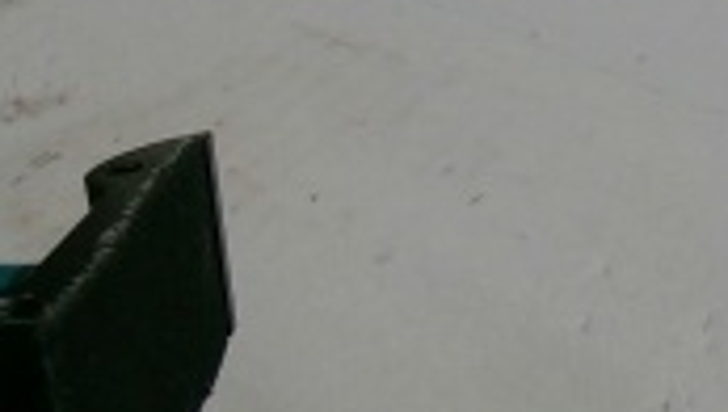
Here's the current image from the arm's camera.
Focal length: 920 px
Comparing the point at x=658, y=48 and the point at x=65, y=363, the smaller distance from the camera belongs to the point at x=65, y=363.
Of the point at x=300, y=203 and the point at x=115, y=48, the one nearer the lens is the point at x=300, y=203.
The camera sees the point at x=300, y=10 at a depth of 13.1 inches.
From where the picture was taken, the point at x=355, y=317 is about 8.6 inches away.
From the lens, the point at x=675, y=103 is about 10.7 inches away.
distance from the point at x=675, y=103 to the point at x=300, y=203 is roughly 4.6 inches
